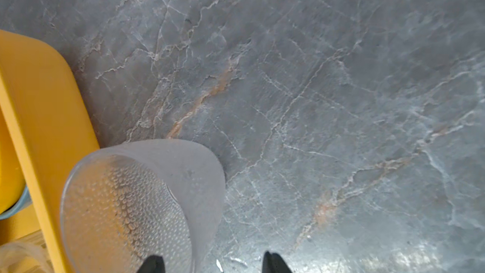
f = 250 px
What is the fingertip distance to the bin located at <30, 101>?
136 millimeters from the fingertips.
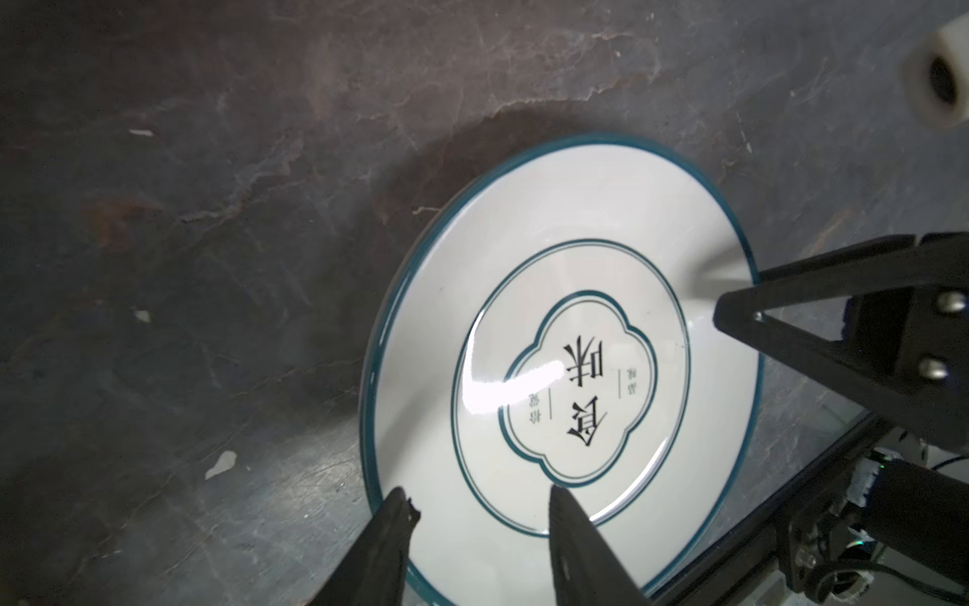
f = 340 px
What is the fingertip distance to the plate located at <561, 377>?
75 millimeters from the fingertips.
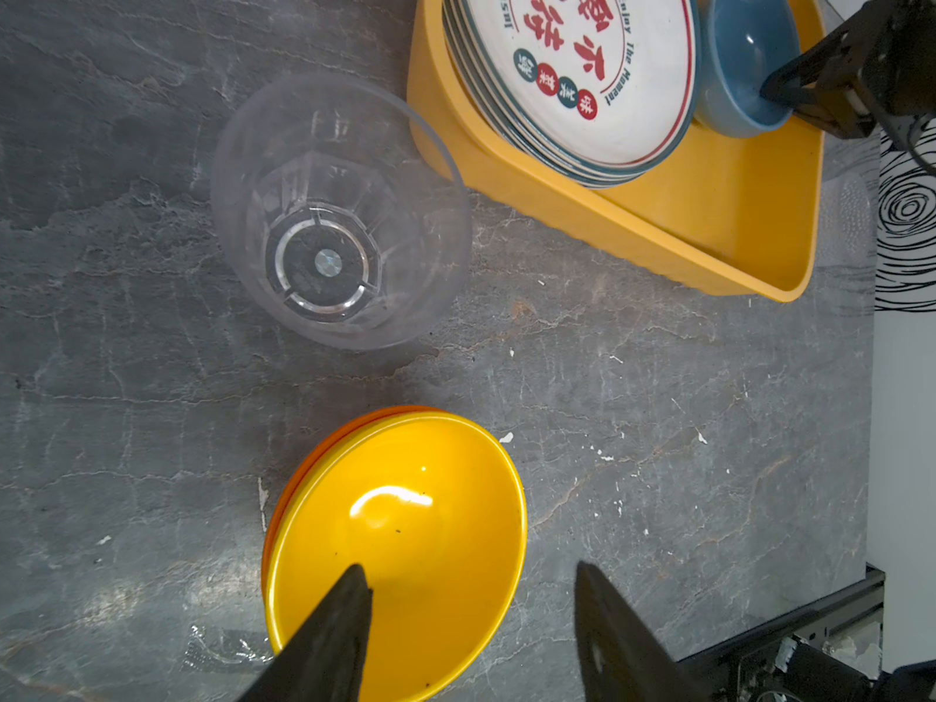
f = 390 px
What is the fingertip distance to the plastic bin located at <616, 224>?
186 millimeters from the fingertips.
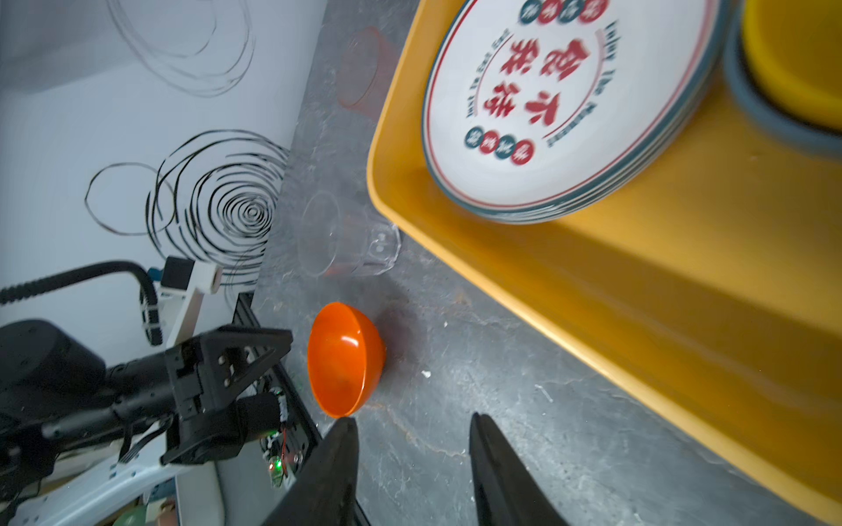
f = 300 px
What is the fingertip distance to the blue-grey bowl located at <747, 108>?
196 millimeters from the fingertips.
